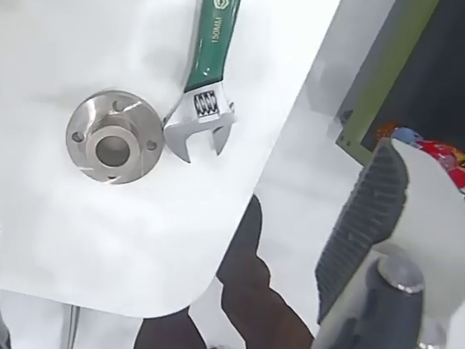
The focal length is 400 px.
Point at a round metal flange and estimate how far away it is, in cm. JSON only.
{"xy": [115, 142], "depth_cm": 22.6}
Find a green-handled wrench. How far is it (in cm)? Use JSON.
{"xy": [204, 108], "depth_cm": 22.4}
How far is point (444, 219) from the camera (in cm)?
8.1
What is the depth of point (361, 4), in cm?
82.2
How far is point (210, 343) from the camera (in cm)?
113.9
